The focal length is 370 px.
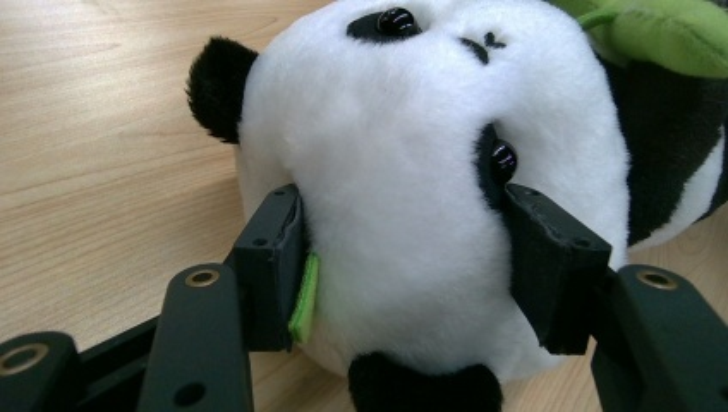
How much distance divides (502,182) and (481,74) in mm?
24

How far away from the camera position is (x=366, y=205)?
0.080 metres

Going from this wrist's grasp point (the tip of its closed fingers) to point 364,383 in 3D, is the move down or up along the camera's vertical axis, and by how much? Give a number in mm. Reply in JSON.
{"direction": "down", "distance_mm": 37}

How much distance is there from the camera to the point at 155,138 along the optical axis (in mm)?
163

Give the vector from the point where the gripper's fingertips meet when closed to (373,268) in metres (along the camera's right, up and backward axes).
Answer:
(-0.008, -0.011, 0.033)

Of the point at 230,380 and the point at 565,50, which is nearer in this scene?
the point at 230,380

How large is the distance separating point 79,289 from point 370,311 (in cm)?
10.3

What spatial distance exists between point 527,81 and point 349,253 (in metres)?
0.054

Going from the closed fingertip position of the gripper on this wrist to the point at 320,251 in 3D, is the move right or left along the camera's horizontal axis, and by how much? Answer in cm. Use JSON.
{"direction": "left", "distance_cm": 2.0}

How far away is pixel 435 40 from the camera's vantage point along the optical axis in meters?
0.081

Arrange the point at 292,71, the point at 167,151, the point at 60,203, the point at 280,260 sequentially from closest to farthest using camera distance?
the point at 280,260
the point at 292,71
the point at 60,203
the point at 167,151

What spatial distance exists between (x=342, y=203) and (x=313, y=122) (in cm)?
2.0

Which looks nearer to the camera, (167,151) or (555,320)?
(555,320)

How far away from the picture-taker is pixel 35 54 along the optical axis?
0.168 metres

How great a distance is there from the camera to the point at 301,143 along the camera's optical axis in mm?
88

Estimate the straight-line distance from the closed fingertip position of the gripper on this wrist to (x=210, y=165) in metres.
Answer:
0.096

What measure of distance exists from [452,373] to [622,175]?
0.063 meters

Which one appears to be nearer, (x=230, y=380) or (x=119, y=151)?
(x=230, y=380)

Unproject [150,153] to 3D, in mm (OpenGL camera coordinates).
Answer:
(-91, 22, -158)

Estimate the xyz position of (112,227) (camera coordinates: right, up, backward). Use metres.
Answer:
(-0.092, -0.008, -0.135)

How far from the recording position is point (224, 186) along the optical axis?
16.0 centimetres

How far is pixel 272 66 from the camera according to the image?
0.097 meters

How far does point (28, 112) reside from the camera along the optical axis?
0.150 metres

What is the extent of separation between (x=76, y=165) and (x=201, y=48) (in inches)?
3.80

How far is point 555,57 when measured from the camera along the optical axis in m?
0.082

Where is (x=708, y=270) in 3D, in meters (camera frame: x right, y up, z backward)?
(0.226, -0.042, -0.243)

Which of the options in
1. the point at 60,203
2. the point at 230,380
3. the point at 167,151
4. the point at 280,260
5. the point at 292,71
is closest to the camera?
the point at 230,380
